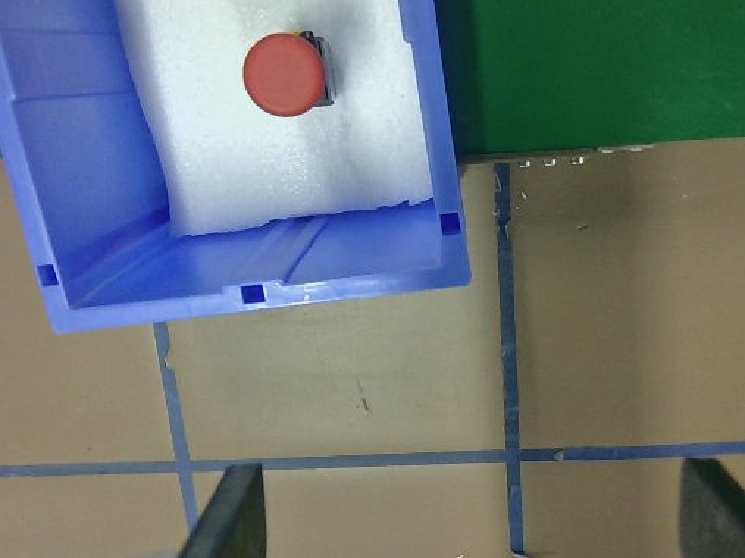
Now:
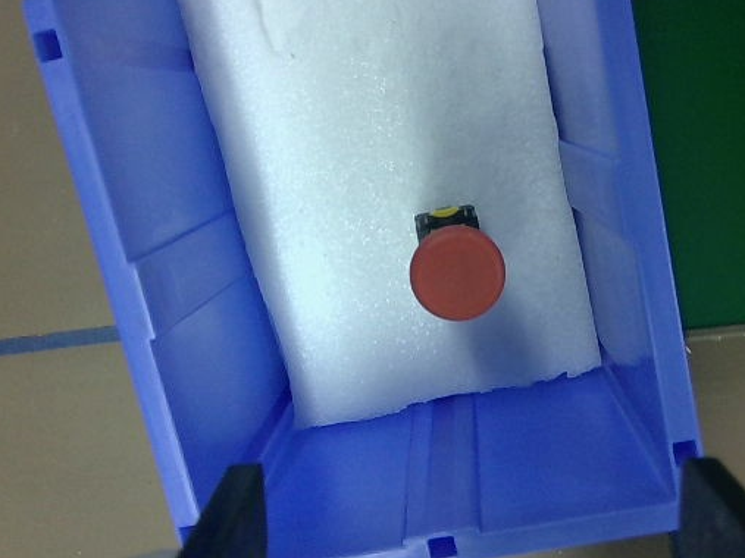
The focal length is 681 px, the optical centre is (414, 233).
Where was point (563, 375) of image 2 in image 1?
[405, 202]
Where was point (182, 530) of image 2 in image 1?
[39, 270]
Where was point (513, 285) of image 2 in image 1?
[364, 117]
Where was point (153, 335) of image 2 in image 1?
[13, 96]
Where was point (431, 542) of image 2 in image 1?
[243, 289]
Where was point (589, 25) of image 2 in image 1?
out of view
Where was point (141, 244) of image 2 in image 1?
[8, 21]
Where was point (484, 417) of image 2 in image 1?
[331, 229]
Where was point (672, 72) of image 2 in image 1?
out of view
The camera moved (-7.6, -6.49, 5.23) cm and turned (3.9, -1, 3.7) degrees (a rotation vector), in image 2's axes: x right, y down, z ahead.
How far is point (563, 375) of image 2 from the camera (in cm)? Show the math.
Same point in image 1: (405, 202)
Lens distortion: small
Without the rotation = (405, 202) rotated by (-3.9, 1, -3.7) degrees = (416, 249)
Parallax in x = 416 - 563 = -147 px
Pixels from centre = 416 - 414 = 2 px
Depth = (focal length * move right - pixels from centre * move ahead) / parallax = (681 * (-7.6) - 2 * 5.23) / (-147) = (-5175.6 - 10.46) / (-147) = -5186.06 / (-147) = 35.3 cm
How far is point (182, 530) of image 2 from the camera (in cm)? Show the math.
Same point in image 1: (39, 270)
Lens distortion: small
Without the rotation = (39, 270) rotated by (-3.9, 1, -3.7) degrees = (56, 340)
Parallax in y = 340 - 530 = -190 px
Pixels from centre = 340 - 233 = 107 px
Depth = (focal length * move down - pixels from centre * move ahead) / parallax = (681 * (-6.49) - 107 * 5.23) / (-190) = (-4419.69 - 559.61) / (-190) = -4979.3 / (-190) = 26.2 cm
